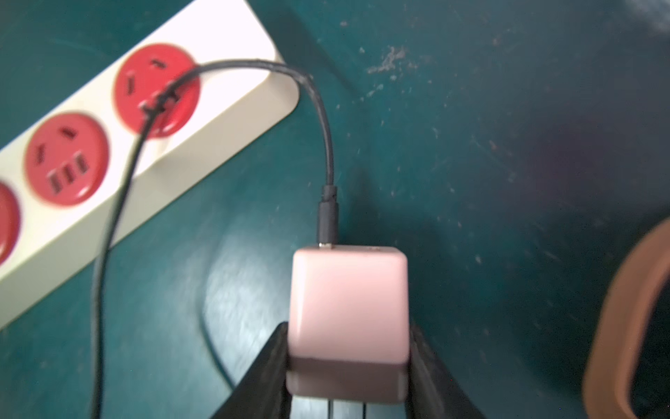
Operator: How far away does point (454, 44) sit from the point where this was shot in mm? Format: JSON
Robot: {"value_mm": 121}
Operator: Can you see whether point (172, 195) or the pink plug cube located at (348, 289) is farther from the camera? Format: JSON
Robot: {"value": "point (172, 195)"}
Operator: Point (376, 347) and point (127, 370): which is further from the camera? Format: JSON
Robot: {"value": "point (127, 370)"}
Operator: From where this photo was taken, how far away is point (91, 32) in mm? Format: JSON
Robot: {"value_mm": 140}
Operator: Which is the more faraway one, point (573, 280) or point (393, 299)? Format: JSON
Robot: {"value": "point (573, 280)"}
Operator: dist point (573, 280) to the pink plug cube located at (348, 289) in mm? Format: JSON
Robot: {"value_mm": 104}
